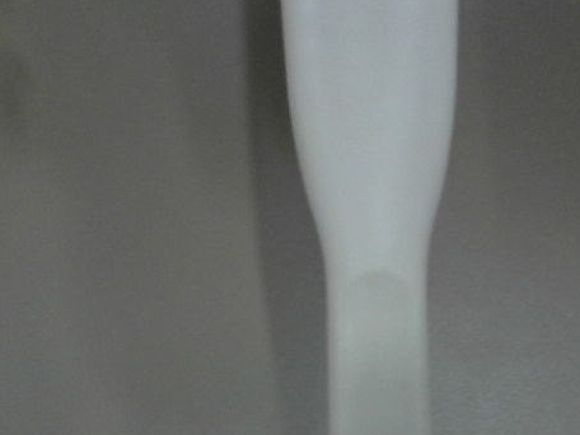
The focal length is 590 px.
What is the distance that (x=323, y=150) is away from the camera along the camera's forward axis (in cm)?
13.0

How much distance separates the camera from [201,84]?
0.783 feet

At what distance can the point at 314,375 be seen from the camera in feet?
0.90

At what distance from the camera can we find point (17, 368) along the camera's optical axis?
0.927 ft

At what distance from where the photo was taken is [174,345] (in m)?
0.27

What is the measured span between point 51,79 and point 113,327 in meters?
0.11

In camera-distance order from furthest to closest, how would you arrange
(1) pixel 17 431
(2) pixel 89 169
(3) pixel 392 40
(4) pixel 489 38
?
(1) pixel 17 431
(2) pixel 89 169
(4) pixel 489 38
(3) pixel 392 40

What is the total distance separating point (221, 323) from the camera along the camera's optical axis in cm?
26.9

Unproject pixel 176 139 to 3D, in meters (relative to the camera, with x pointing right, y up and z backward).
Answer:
(-0.047, 0.032, -0.246)

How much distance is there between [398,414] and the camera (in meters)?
0.13

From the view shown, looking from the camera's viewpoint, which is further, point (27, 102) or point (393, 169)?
point (27, 102)

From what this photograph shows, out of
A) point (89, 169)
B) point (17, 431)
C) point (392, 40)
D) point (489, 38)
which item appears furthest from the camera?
point (17, 431)

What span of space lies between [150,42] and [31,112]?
58 millimetres

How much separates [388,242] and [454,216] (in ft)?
0.43

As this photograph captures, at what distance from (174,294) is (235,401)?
0.199ft

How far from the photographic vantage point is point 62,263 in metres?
0.27

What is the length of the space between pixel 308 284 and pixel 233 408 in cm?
7.4

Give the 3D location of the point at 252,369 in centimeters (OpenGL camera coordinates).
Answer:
(-1.7, -7.1, -27.5)

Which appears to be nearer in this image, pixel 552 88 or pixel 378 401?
pixel 378 401

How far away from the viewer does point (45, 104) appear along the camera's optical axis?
24.5 centimetres

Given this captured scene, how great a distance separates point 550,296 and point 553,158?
6.3cm

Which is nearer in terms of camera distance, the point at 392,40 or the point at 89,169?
the point at 392,40

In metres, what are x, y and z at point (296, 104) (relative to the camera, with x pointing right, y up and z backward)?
(0.002, 0.025, -0.134)
